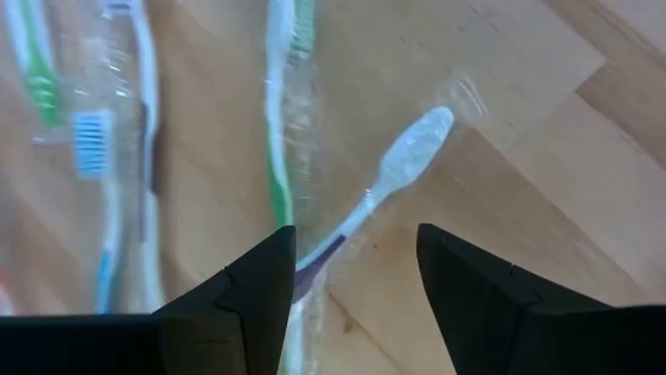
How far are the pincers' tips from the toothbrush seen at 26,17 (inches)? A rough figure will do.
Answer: 7
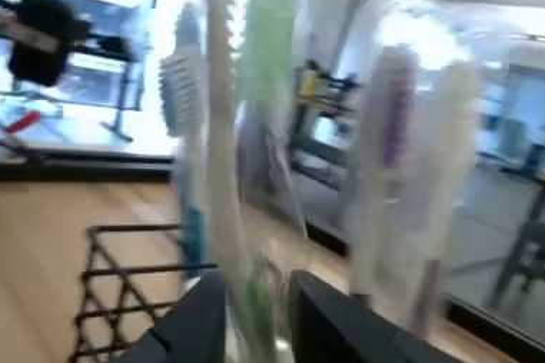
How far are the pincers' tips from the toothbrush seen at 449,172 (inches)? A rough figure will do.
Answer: 2
